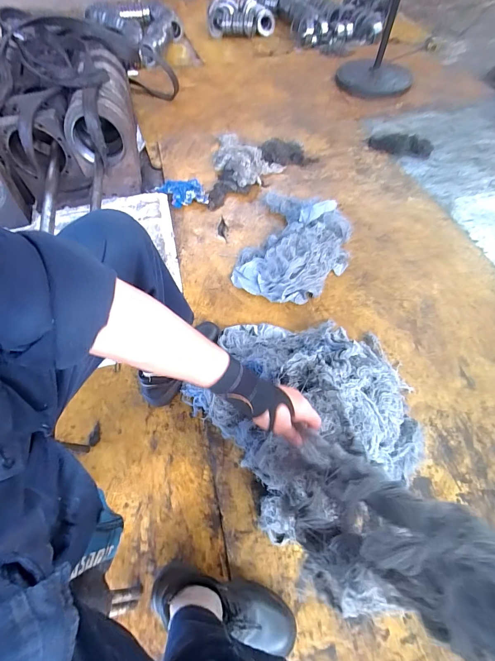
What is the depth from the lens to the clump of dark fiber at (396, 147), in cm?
137.3
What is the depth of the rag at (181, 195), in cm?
123.2
